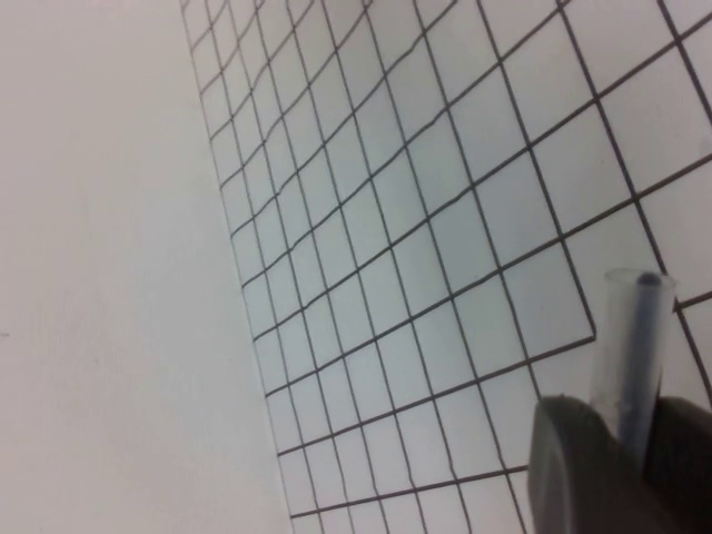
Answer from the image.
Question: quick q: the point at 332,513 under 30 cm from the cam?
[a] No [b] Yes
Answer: [a]

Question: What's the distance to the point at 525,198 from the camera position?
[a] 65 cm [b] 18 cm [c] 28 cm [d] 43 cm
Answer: [d]

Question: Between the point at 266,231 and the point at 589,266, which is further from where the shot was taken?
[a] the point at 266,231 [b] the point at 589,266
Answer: [a]

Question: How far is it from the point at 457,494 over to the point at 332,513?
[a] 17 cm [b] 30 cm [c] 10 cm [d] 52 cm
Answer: [a]

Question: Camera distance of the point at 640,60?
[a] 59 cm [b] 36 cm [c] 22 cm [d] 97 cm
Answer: [b]

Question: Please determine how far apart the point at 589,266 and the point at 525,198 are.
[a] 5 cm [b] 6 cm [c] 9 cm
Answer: [b]

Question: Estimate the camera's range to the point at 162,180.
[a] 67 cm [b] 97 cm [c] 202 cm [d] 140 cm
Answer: [a]

